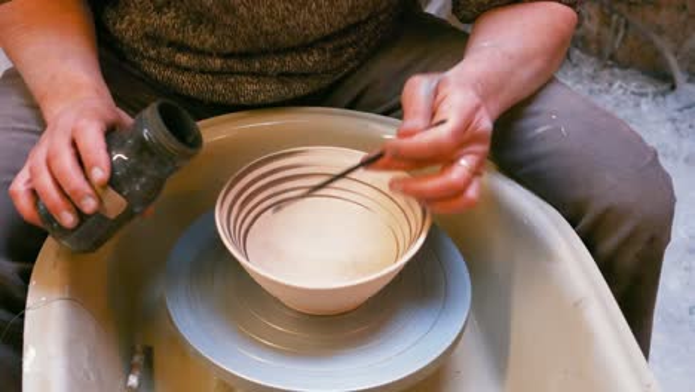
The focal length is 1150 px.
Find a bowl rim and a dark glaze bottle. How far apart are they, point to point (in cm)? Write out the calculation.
Bowl rim: at (317, 287), depth ≈ 91.9 cm
Dark glaze bottle: at (132, 174), depth ≈ 91.1 cm
Difference in the image plane ≈ 17.1 cm
Depth difference = 91.9 - 91.1 = 0.8 cm
Total distance = sqrt(difference in the image plane^2 + depth difference^2) = sqrt(17.1^2 + 0.8^2) = 17.1 cm
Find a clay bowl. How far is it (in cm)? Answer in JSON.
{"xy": [318, 229], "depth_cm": 103.5}
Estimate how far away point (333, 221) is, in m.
1.037
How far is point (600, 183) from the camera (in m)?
1.028
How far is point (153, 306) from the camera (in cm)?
108.0
